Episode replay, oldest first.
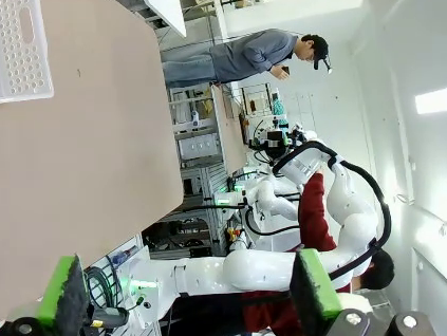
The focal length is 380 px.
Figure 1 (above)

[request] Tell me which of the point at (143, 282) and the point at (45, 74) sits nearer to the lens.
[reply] Going with the point at (45, 74).
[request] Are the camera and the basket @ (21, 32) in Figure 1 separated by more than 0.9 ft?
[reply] Yes
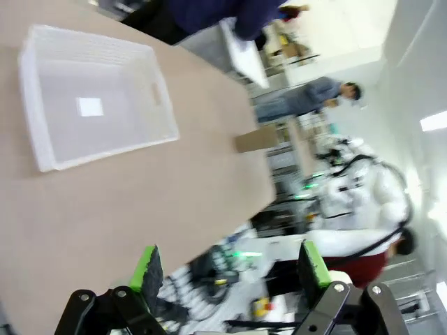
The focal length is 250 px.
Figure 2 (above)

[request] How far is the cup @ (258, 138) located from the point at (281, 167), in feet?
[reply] Estimated: 6.7 ft.
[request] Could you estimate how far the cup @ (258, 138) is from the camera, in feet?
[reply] It's roughly 3.0 ft from the lens.
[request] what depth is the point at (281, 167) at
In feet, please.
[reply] It's roughly 9.5 ft from the lens.
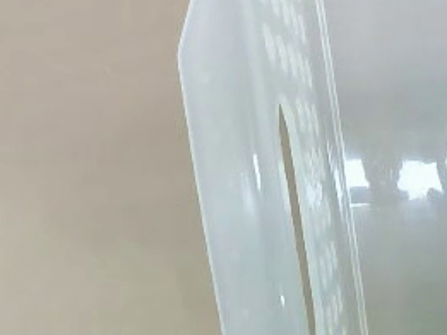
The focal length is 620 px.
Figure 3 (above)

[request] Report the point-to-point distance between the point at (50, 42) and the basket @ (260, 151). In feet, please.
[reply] Somewhere around 0.5 ft.
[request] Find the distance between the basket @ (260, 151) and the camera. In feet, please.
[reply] That's 0.3 ft.
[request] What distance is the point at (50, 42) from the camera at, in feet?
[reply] I'd estimate 0.7 ft.
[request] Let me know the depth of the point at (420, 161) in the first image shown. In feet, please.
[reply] Roughly 11.6 ft from the viewpoint.
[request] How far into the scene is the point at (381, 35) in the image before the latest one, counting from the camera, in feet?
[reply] The camera is 10.7 ft from the point at (381, 35) in the image before the latest one.
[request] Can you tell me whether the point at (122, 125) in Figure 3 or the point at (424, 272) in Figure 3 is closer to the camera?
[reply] Going with the point at (424, 272) in Figure 3.
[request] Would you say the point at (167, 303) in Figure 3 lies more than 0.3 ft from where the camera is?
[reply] Yes
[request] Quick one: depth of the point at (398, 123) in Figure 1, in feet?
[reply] 12.9 ft, roughly.
